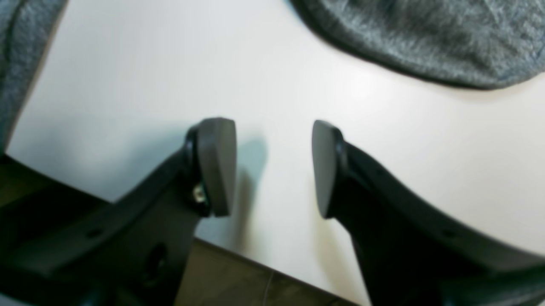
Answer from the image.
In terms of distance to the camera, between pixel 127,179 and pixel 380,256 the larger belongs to pixel 127,179.
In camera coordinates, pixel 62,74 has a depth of 13 cm.
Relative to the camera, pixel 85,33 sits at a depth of 13 cm.
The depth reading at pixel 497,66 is 16 cm.
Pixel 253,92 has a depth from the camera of 14 cm.
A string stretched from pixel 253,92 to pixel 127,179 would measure 10 cm.
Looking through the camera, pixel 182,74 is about 14 cm away.
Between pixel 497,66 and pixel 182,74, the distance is 21 cm.
